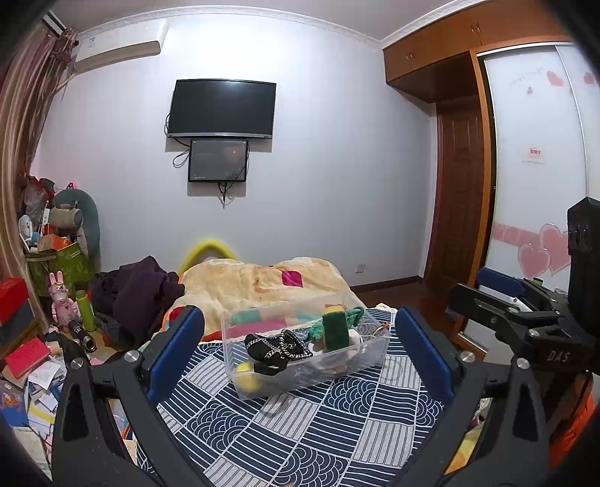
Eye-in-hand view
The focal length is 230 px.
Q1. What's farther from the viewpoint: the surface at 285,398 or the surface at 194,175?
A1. The surface at 194,175

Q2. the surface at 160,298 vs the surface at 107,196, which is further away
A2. The surface at 107,196

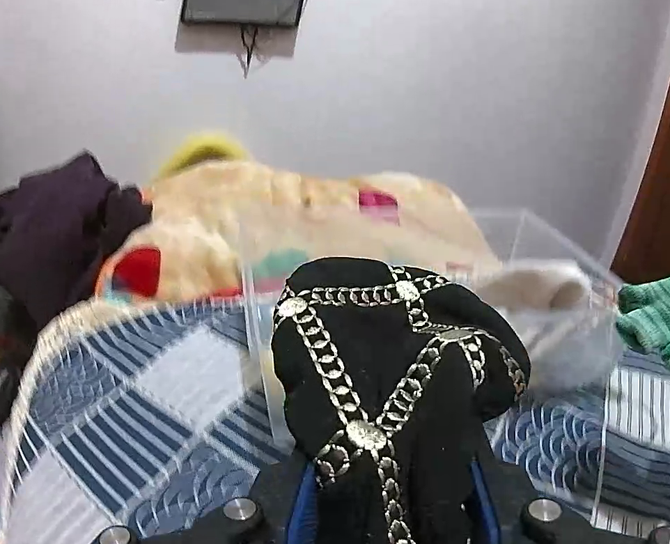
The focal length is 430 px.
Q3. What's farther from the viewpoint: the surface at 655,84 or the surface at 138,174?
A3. The surface at 655,84

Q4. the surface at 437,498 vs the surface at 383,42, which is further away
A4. The surface at 383,42

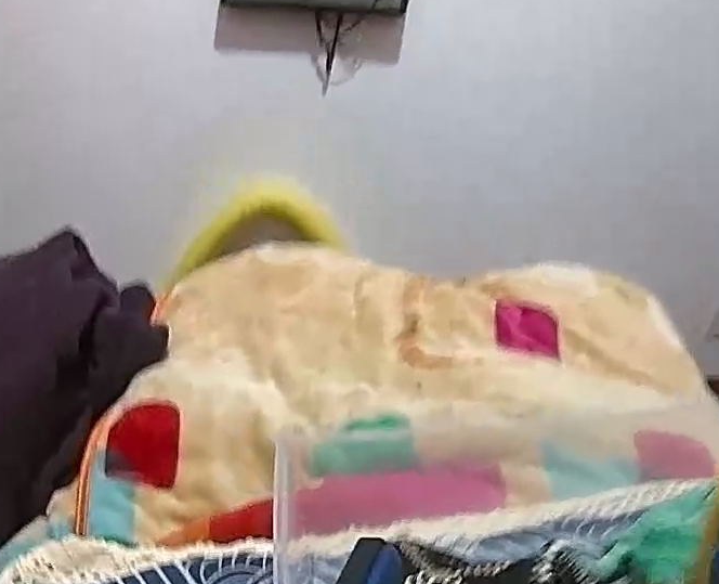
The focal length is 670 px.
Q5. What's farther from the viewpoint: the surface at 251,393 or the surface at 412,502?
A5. The surface at 251,393

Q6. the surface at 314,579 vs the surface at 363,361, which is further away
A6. The surface at 363,361

